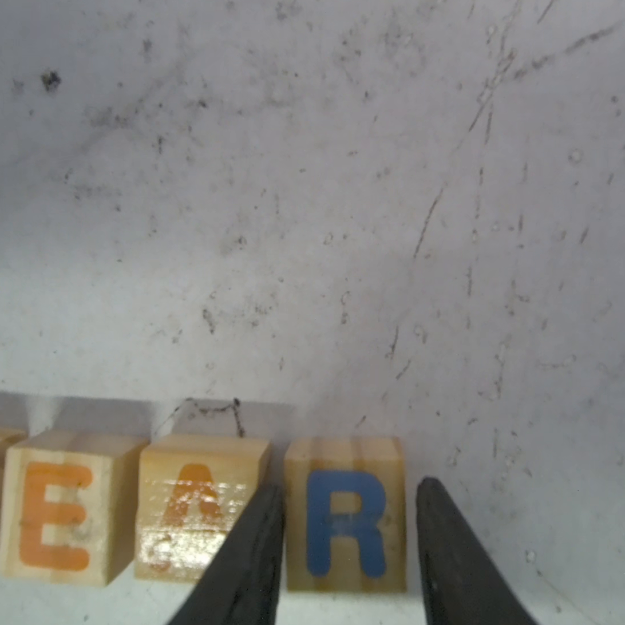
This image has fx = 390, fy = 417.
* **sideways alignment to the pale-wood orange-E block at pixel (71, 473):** left: 69 millimeters
